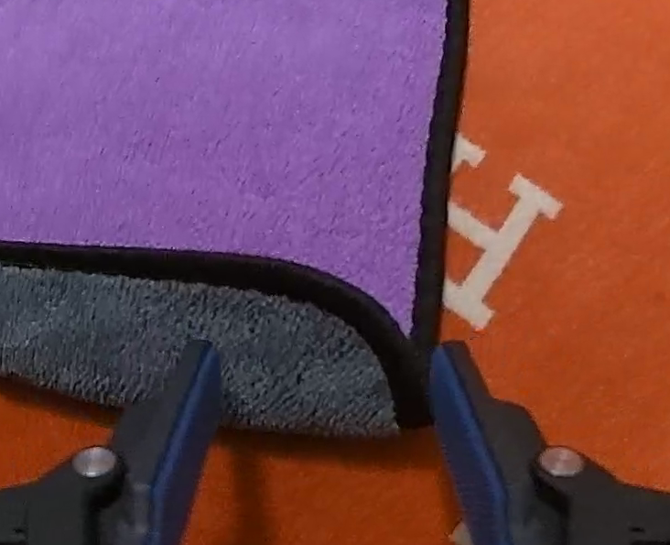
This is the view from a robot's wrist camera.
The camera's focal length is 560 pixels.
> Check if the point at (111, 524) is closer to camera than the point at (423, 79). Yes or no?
yes
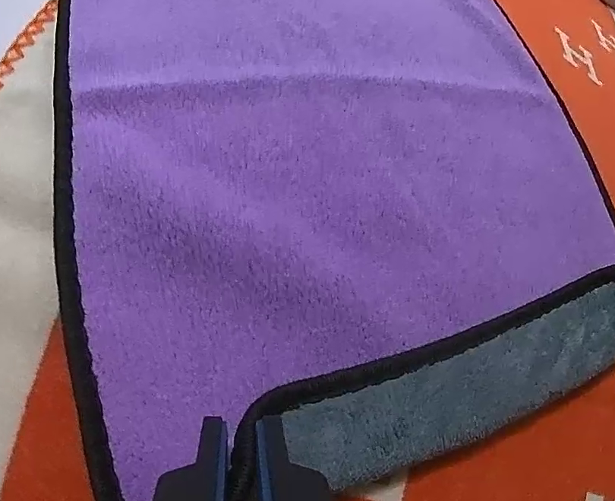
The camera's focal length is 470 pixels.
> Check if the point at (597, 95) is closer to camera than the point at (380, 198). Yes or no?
no
